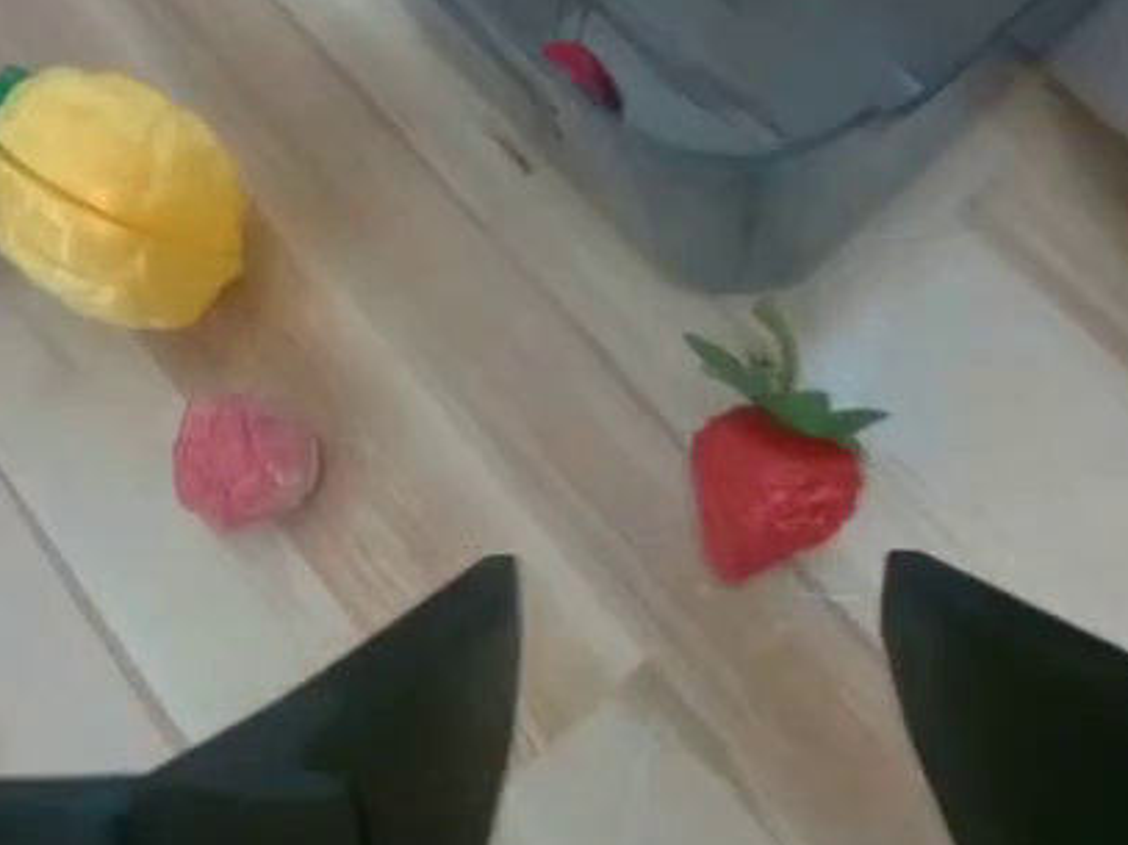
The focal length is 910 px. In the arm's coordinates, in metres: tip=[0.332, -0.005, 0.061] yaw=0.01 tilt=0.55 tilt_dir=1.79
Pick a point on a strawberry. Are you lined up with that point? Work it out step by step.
Strawberry: pixel (780, 472)
Going straight down, the gripper lands at: (719, 588)
Gap right in the picture: about 0.012 m
Gap up in the picture: about 0.021 m
Picture right, in the arm's axes = (cos(yaw), sin(yaw)) = (cos(0.01), sin(0.01)) = (1.000, 0.010)
Picture up, in the arm's axes = (-sin(yaw), cos(yaw)) = (-0.010, 1.000)
Move = gap right * picture right + gap up * picture up = 0.012 * (1.000, 0.010) + 0.021 * (-0.010, 1.000) = (0.012, 0.021) m
Goal = tip + move = (0.332, -0.005) + (0.012, 0.021) = (0.344, 0.016) m
Distance to move = sqrt(0.012^2 + 0.021^2) = 0.024 m
Lined up (within 0.02 m)? 0.024 >= 0.02, so no
